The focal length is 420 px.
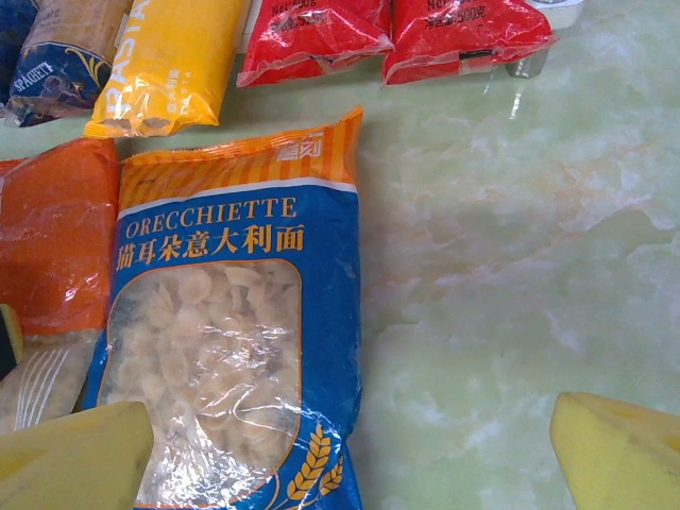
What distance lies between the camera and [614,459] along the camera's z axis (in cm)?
7.3

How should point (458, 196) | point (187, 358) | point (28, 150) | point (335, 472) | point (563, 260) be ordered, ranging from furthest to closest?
point (28, 150) > point (458, 196) > point (563, 260) > point (187, 358) > point (335, 472)

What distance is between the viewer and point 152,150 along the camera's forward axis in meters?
0.310

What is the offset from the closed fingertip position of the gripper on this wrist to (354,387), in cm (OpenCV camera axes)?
(0.4, 3.1, 11.9)

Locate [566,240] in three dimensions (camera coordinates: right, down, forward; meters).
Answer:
(0.138, -0.009, 0.253)

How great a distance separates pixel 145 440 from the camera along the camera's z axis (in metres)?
0.093

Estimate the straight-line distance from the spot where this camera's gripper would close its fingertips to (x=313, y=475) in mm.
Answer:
133

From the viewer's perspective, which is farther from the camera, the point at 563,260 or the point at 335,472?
the point at 563,260

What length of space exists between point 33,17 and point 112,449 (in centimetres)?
34.3

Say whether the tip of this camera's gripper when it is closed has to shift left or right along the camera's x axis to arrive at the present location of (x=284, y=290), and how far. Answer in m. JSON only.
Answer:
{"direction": "left", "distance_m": 0.033}

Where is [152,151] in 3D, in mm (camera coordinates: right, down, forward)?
(-143, -78, 309)

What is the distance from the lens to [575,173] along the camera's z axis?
26.7cm

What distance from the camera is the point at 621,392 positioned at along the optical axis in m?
0.221

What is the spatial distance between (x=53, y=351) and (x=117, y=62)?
7.03 inches

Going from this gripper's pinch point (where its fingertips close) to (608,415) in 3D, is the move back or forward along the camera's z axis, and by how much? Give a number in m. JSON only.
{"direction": "back", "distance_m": 0.017}

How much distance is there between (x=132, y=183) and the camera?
0.290 m

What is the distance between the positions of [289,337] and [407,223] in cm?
11.2

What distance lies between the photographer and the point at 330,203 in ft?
0.779

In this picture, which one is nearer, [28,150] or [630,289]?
[630,289]

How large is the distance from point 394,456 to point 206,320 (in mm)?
129

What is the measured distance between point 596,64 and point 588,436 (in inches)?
11.91

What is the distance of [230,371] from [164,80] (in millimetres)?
166

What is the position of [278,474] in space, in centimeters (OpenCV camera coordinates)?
(-3.2, 10.8, 20.3)

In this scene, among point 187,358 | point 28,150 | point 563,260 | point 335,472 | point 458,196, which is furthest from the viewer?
point 28,150

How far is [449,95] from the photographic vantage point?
0.998 feet

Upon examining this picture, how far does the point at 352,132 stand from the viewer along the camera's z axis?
0.841ft

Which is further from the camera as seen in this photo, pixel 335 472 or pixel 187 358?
pixel 187 358
